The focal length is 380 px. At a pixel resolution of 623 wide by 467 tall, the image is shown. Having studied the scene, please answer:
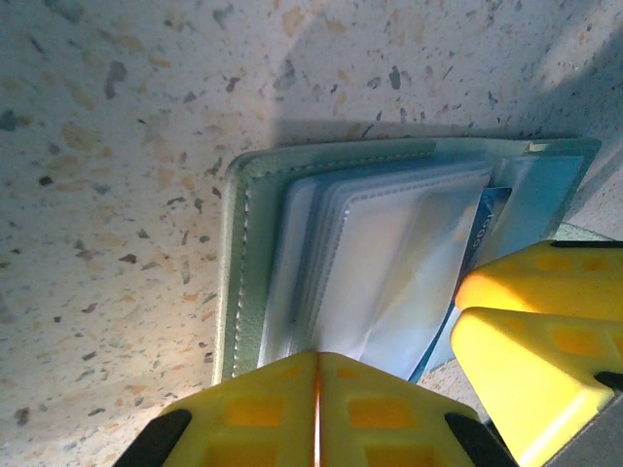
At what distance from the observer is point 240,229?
72 mm

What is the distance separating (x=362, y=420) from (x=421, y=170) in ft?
0.172

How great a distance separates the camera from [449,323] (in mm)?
138

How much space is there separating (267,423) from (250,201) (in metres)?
0.039

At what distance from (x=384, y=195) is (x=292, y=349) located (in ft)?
0.143

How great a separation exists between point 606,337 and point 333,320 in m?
0.069

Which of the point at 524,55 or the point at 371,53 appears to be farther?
the point at 524,55

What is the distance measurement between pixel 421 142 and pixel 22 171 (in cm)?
8.0

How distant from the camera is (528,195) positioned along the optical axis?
0.131 metres

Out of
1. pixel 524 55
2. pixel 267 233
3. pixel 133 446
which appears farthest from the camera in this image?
pixel 524 55

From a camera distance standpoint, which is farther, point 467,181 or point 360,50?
point 467,181

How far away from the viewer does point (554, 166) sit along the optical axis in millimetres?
131

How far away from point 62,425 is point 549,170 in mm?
156

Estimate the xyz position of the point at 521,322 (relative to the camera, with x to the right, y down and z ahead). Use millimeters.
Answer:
(57, 24, 102)

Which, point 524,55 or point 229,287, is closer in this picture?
point 229,287

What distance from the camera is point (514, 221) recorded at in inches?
5.31

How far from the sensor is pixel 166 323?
7.7 cm

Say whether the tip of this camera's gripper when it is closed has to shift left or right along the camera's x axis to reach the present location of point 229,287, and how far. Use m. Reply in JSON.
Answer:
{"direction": "left", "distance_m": 0.018}

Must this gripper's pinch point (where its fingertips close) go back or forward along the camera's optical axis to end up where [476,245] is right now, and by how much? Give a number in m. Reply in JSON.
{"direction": "forward", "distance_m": 0.028}

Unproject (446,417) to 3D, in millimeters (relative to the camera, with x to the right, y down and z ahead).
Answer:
(22, 30, 61)

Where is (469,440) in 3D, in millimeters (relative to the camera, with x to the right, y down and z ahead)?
(23, 31, 56)

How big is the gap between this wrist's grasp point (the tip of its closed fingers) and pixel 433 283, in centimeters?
4.4

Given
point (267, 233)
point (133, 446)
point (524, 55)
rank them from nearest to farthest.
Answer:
point (133, 446), point (267, 233), point (524, 55)

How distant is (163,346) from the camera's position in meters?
0.079

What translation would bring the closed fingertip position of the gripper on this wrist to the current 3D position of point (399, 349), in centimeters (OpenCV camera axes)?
(2.7, 0.3, 2.7)

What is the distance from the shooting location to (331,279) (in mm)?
80

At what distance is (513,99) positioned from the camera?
11.0cm
